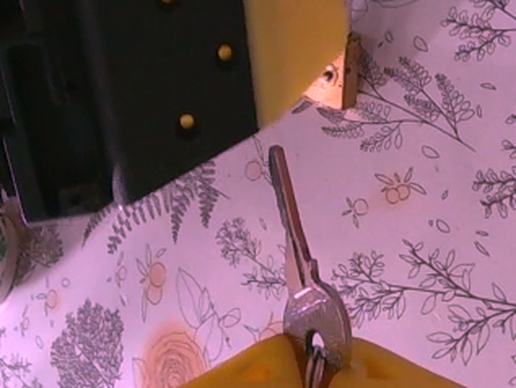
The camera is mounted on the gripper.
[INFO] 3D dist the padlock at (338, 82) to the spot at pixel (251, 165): 5.7 cm
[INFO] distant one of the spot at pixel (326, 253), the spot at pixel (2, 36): The spot at pixel (326, 253)
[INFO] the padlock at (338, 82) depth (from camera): 20.9 cm
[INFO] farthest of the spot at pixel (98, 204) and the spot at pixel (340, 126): The spot at pixel (340, 126)
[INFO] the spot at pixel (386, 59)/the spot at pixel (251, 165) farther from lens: The spot at pixel (251, 165)
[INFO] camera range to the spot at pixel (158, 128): 13.8 cm
